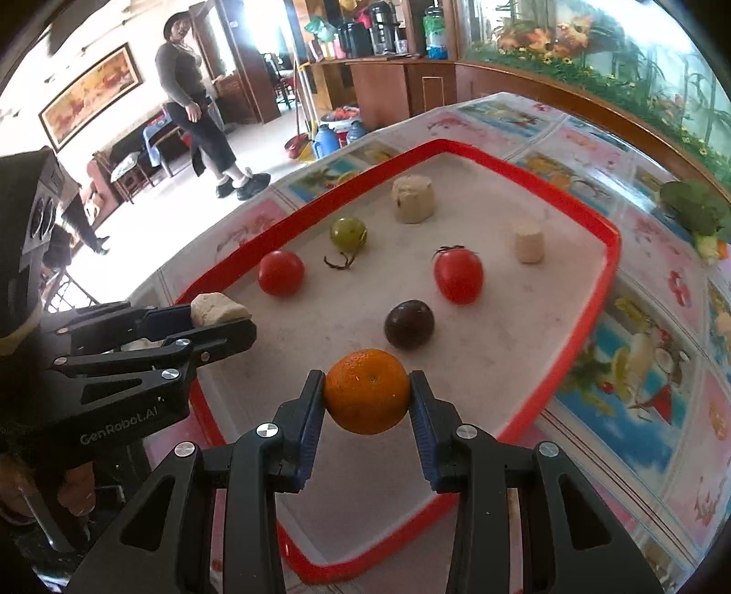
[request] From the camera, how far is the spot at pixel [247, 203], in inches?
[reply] Around 10 in.
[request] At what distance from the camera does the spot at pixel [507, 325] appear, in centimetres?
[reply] Its depth is about 15 cm.
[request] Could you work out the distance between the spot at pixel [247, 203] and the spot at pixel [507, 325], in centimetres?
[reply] roughly 26 cm
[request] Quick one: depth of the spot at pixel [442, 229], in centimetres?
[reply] 20 cm from the camera.
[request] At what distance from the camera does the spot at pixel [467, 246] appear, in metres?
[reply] That's 0.19 m.
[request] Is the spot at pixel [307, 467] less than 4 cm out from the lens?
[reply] No.
